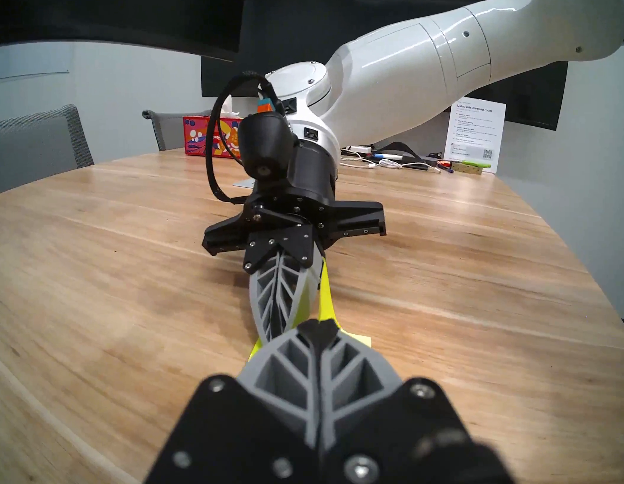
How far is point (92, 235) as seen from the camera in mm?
330

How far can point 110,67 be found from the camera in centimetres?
167.1

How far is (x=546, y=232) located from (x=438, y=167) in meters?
0.62

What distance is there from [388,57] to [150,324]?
0.29 meters

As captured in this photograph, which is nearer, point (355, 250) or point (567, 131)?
point (355, 250)

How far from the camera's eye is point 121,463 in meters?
0.11

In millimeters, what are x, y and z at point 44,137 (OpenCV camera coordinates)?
(-766, -302, 693)

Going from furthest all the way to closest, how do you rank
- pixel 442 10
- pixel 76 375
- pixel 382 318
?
pixel 442 10
pixel 382 318
pixel 76 375

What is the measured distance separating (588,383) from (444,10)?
1327mm

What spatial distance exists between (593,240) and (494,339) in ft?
5.11

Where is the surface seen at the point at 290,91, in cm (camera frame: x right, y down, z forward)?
(-2.1, -14.4, 27.0)

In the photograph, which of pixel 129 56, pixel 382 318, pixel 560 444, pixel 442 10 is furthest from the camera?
pixel 129 56

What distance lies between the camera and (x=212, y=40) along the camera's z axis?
1.230 ft

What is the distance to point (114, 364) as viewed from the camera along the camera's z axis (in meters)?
0.17

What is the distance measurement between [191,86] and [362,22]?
984 mm

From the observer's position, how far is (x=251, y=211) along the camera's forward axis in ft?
0.69

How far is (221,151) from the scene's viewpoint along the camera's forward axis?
88.1cm

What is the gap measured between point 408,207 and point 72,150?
96.9 cm

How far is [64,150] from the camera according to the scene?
0.76 meters

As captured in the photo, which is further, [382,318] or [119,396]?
[382,318]

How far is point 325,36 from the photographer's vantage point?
1.17 meters

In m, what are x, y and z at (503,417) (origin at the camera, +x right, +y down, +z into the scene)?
(0.113, 0.103, 0.146)
